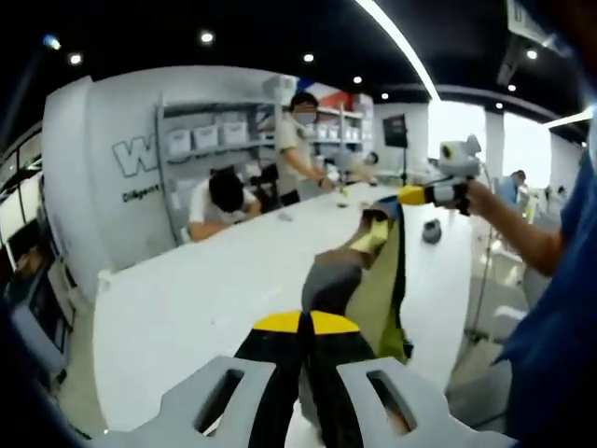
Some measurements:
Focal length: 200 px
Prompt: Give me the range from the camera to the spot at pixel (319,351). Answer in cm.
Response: 7.1

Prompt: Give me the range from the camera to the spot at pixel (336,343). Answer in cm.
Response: 7.5

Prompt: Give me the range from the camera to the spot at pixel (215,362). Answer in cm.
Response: 5.5

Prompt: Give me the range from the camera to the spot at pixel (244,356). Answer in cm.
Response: 6.5

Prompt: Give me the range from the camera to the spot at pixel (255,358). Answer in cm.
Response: 6.3

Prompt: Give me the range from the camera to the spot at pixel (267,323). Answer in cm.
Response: 9.4

